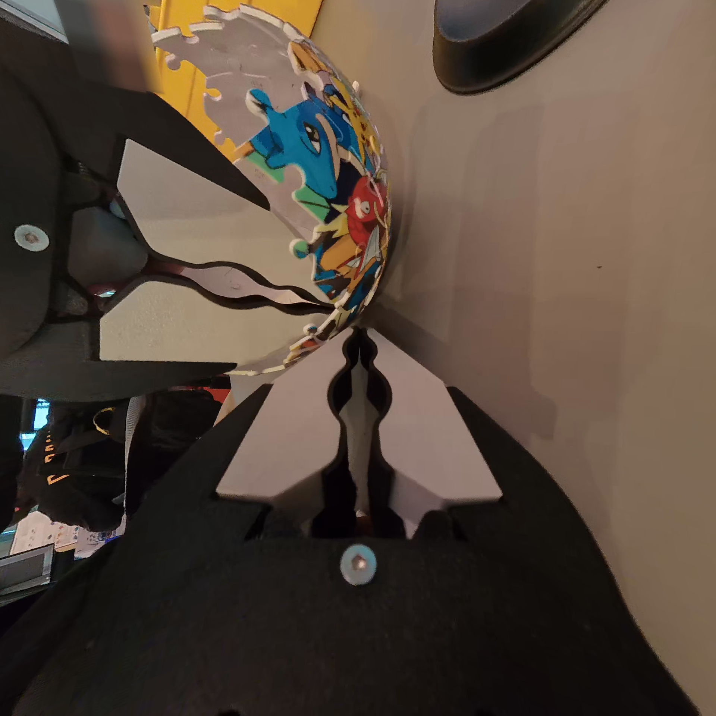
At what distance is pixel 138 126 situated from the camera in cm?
8.0

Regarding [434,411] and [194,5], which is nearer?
[434,411]

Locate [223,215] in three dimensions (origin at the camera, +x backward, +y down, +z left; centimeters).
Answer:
(-9.7, -4.6, 4.3)

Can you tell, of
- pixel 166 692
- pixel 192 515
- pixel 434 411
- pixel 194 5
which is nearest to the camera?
pixel 166 692

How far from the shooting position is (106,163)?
8.0cm

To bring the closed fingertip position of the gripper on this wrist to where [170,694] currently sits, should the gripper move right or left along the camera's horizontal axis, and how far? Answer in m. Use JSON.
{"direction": "left", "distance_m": 0.024}

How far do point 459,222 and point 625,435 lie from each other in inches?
3.67

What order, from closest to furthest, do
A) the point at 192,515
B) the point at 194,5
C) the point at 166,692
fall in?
the point at 166,692, the point at 192,515, the point at 194,5

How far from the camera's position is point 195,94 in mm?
254

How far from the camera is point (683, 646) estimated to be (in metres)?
0.07

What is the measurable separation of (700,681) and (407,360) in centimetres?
9.8

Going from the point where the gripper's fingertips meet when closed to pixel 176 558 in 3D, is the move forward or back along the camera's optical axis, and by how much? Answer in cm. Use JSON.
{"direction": "back", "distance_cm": 9.9}

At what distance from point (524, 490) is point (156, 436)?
1.54 m

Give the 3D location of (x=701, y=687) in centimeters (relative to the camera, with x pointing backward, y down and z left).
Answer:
(-6.4, 7.1, -7.4)

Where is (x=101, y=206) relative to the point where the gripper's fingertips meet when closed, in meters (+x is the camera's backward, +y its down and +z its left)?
(0.057, -0.033, 0.082)

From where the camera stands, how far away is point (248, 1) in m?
0.23

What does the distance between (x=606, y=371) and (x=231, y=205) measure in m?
0.12

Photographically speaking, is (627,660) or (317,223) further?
(317,223)

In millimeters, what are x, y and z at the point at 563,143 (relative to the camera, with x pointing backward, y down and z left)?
(-96, -69, -66)

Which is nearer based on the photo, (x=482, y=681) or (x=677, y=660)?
(x=482, y=681)

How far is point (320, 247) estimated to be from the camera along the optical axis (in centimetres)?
9.2

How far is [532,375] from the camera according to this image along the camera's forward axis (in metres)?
0.10

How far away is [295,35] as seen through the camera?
8.6cm

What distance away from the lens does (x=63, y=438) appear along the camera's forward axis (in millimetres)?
1176

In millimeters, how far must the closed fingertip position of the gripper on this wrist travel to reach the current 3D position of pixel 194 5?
277

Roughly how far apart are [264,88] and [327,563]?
116 millimetres

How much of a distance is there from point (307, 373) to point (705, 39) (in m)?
0.13
